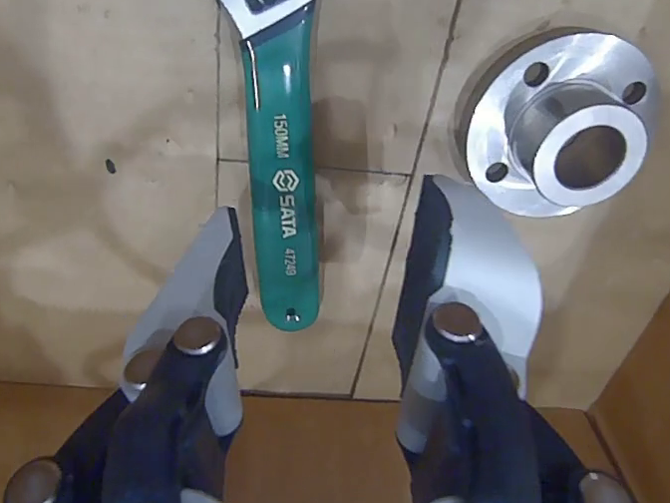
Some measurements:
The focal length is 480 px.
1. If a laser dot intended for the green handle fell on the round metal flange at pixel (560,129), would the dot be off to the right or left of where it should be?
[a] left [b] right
[b] right
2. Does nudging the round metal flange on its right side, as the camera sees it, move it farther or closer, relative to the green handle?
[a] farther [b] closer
[b] closer
